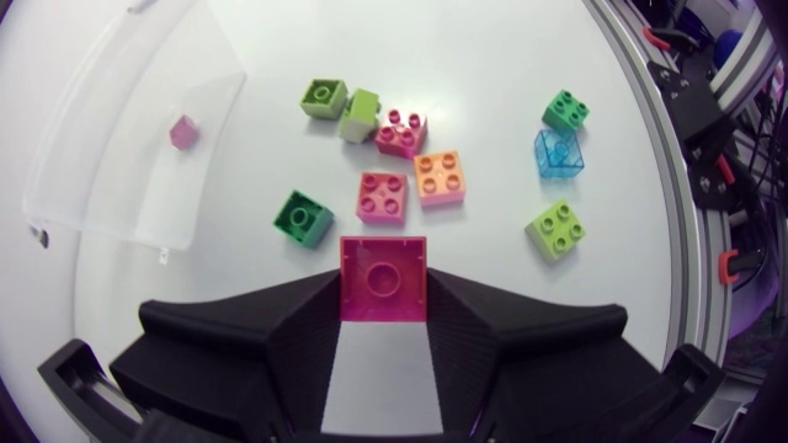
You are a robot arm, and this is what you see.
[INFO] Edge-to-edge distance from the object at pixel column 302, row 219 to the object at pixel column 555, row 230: 13.5 centimetres
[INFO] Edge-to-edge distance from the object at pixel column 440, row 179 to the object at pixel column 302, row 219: 6.2 centimetres
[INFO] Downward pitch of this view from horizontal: 73 degrees
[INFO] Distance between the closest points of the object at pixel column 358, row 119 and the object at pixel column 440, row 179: 3.8 centimetres
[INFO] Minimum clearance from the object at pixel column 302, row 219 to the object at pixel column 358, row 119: 5.5 centimetres
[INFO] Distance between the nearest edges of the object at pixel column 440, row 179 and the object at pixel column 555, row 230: 4.8 centimetres
